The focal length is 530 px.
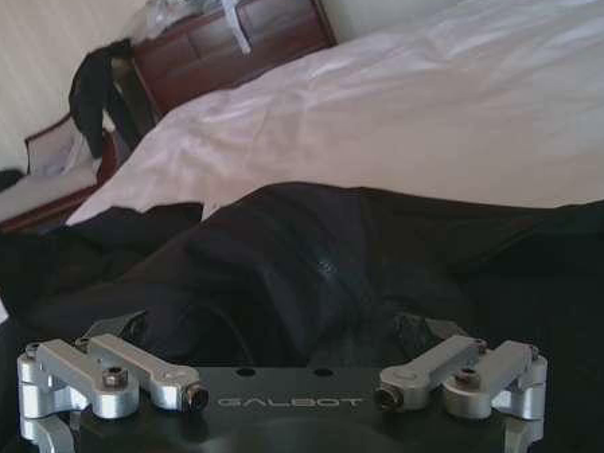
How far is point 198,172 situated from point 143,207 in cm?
11.9

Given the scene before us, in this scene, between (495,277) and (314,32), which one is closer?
(495,277)

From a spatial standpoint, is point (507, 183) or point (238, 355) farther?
point (507, 183)

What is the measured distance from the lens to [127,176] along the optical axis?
111.2cm

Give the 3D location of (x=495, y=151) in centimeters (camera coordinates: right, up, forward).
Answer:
(19.2, 7.6, 54.6)

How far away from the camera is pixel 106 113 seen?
278.3 cm

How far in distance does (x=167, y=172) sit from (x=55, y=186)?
240.1cm

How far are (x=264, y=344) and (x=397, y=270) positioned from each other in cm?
9.7

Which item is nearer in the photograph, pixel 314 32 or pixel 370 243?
pixel 370 243

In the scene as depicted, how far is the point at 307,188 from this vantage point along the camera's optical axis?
0.407 meters

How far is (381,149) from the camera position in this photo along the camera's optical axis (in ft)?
2.170

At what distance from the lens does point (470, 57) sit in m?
0.914

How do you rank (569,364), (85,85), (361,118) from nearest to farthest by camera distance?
(569,364), (361,118), (85,85)

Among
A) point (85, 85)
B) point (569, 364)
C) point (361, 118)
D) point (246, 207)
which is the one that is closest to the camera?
point (569, 364)

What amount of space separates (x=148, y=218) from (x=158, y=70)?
107.38 inches

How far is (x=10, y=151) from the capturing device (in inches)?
147.43

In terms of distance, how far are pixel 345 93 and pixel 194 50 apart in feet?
7.221

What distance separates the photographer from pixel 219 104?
149.3cm

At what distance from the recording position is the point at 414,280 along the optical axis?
0.327 metres

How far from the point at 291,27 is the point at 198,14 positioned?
21.21 inches

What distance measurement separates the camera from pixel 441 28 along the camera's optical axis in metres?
1.237

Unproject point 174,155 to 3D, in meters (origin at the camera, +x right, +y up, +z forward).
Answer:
(-0.280, 0.156, 1.129)

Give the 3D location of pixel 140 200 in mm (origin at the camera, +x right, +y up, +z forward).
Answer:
(-278, 44, 884)
